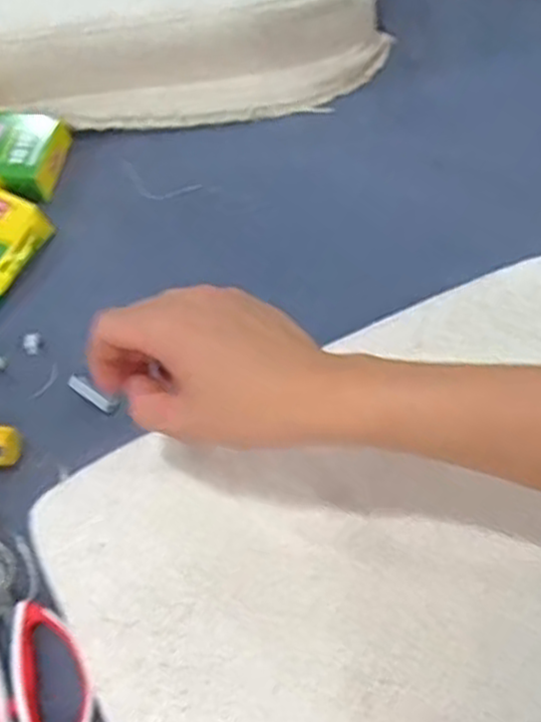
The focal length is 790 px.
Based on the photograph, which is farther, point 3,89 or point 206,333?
point 3,89

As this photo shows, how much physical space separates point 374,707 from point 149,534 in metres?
0.159

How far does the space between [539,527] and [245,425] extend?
0.629 feet

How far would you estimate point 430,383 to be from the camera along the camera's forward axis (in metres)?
0.378

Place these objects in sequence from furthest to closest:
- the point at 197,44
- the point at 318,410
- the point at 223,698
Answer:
the point at 197,44 → the point at 223,698 → the point at 318,410

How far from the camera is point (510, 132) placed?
0.703 m

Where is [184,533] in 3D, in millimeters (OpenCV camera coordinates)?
(-51, 102, 470)

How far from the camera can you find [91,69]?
0.741 meters

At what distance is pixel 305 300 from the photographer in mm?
648

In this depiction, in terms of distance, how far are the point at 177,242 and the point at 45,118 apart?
0.567ft

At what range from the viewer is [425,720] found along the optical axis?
0.415 metres

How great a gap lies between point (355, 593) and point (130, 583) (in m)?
0.129

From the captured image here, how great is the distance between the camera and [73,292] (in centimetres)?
66.8

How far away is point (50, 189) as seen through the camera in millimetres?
709

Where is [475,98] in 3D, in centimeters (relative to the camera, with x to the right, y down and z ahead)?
(19.0, -24.4, 72.3)

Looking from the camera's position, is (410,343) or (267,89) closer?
(410,343)

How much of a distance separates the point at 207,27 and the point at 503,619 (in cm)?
55.0

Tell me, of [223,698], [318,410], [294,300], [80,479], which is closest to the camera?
[318,410]

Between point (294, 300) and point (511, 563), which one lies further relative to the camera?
point (294, 300)

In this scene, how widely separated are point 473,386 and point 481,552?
5.01 inches

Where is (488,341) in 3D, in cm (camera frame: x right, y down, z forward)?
(14.4, -1.3, 51.6)

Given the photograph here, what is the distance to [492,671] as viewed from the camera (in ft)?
1.393

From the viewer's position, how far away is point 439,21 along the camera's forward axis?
802mm
